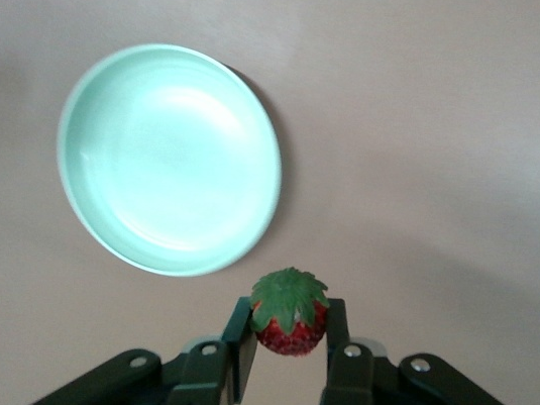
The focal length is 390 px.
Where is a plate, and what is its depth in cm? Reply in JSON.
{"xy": [169, 155], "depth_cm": 35.0}
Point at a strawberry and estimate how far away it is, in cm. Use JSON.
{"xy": [290, 304], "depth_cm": 13.8}
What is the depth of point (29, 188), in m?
0.38
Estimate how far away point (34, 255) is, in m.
0.40
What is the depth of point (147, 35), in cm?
33.8
